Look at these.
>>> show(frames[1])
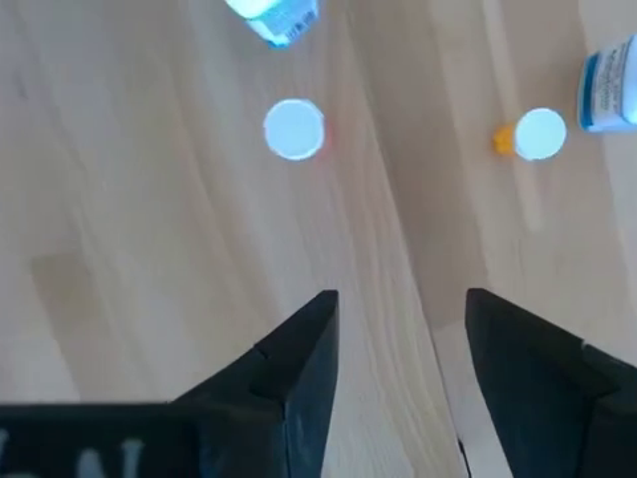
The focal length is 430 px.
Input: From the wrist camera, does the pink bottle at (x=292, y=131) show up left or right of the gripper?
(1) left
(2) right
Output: (1)
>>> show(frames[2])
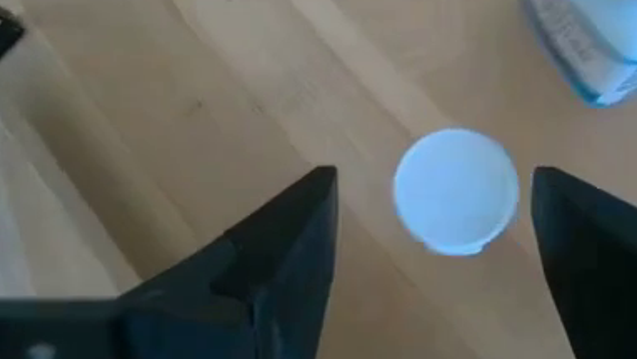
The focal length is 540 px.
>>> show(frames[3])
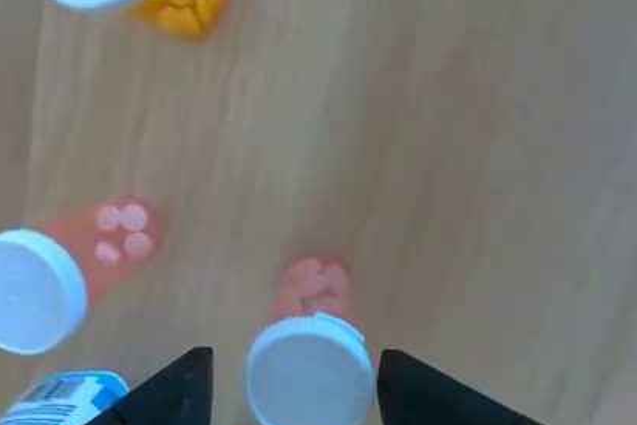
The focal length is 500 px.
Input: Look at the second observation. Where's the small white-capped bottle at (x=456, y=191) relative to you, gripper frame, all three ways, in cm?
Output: right by 0.5 cm, then up by 0.0 cm, then forward by 0.5 cm
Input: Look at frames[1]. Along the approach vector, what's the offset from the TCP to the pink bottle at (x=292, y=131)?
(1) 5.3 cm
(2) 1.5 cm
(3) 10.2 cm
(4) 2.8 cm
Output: (3)
